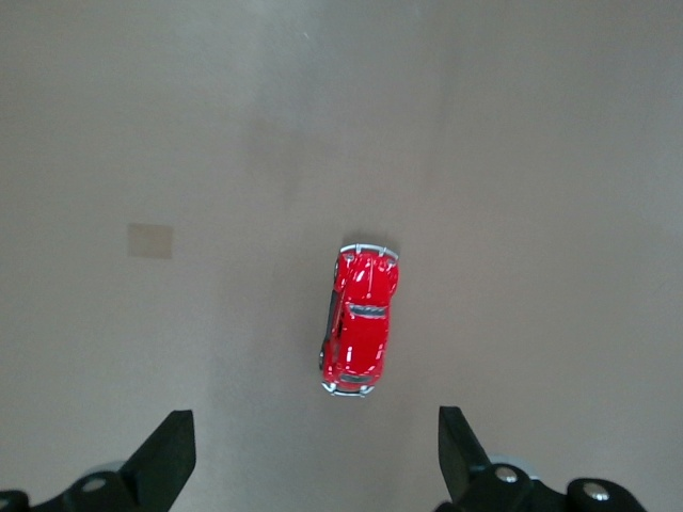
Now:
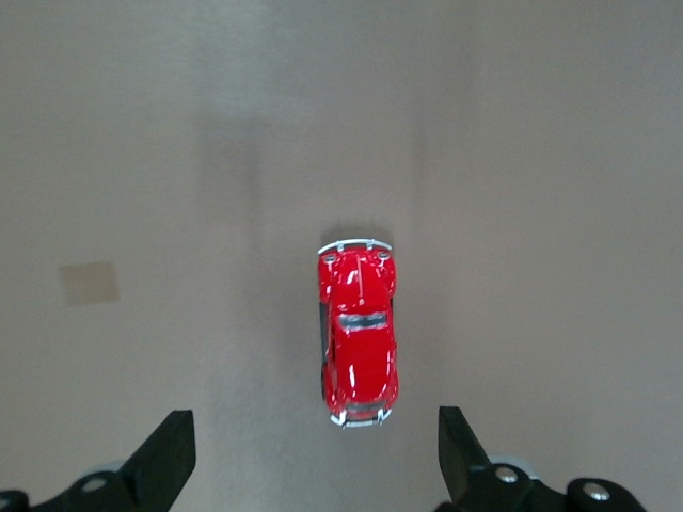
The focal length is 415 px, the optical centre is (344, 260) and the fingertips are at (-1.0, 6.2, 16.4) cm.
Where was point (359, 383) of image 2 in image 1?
[353, 361]
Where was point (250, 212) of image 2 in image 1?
[288, 209]
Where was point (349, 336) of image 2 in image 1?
[353, 321]
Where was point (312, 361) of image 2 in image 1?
[316, 336]
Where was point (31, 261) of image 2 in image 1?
[107, 214]
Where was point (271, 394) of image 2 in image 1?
[278, 357]
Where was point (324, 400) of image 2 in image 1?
[321, 370]
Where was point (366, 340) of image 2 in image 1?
[366, 327]
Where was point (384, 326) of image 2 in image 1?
[382, 318]
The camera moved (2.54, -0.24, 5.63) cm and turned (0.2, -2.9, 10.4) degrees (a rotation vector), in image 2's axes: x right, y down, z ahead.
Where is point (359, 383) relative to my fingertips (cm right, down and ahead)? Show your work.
Same point in image 1: (353, 361)
Lens distortion: small
Corrected for the turn = (353, 361) rotated by (-0.2, 2.9, -10.4) degrees = (392, 358)
Shift in x = 392 - 359 = 33 px
Pixels from centre = 392 - 344 = 48 px
Depth = (focal length * move right - pixels from centre * move ahead) / shift = (415 * 2.54 - 48 * 5.63) / 33 = (1054.1 - 270.24) / 33 = 783.86 / 33 = 23.8 cm
Right of the camera = (x - centre x) * depth / focal length = (359 - 344) * 23.8 / 415 = 0.9 cm
Down from the camera = (y - centre y) * depth / focal length = (383 - 260) * 23.8 / 415 = 7.1 cm
Offset = (right, down, depth) - fingertips = (0.9, 7.1, 23.8) - (-1.0, 6.2, 16.4) = (1.9, 0.9, 7.4) cm
If I closed now, would that point be between the fingertips? no
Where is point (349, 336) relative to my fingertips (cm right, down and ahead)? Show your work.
Same point in image 1: (353, 321)
Lens distortion: small
Corrected for the turn = (353, 321) rotated by (-0.2, 2.9, -10.4) degrees = (385, 318)
Shift in x = 385 - 349 = 36 px
Pixels from centre = 385 - 344 = 41 px
Depth = (focal length * move right - pixels from centre * move ahead) / shift = (415 * 2.54 - 41 * 5.63) / 36 = (1054.1 - 230.83) / 36 = 823.27 / 36 = 22.9 cm
Right of the camera = (x - centre x) * depth / focal length = (349 - 344) * 22.9 / 415 = 0.3 cm
Down from the camera = (y - centre y) * depth / focal length = (336 - 260) * 22.9 / 415 = 4.2 cm
Offset = (right, down, depth) - fingertips = (0.3, 4.2, 22.9) - (-1.0, 6.2, 16.4) = (1.3, -2.0, 6.5) cm
If I closed now, would that point be between the fingertips? no
